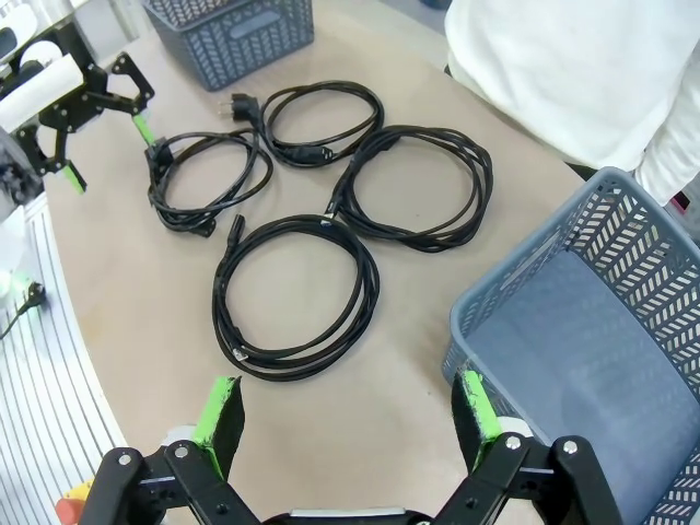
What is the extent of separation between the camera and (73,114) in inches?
11.47

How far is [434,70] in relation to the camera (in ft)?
1.724

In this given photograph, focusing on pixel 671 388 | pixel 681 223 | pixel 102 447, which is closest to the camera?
pixel 671 388

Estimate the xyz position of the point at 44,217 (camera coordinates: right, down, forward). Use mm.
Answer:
(-666, -120, 670)

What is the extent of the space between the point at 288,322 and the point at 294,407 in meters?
0.083

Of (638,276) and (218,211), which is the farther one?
(218,211)

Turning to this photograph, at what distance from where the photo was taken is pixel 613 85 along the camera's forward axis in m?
0.346

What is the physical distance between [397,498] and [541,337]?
7.95 inches

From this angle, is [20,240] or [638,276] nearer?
[638,276]

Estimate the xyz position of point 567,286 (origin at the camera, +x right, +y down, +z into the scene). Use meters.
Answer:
(0.225, 0.015, 0.367)

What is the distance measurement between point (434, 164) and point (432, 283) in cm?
15.3

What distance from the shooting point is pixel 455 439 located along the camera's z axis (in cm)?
32.1

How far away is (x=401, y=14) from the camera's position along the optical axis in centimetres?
211.8

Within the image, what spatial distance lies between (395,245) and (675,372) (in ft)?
1.138

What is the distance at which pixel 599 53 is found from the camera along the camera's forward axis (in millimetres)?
330

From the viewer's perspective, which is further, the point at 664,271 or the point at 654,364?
the point at 654,364

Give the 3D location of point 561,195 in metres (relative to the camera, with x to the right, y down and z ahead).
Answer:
(0.252, -0.092, 0.419)

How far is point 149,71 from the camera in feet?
1.953

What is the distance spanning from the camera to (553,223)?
0.270 metres

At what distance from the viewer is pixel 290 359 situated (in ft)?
1.176

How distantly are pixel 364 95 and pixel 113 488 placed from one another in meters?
0.520

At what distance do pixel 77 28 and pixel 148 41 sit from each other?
518 mm

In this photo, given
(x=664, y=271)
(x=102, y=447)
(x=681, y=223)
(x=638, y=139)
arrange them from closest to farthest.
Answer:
(x=664, y=271), (x=638, y=139), (x=102, y=447), (x=681, y=223)
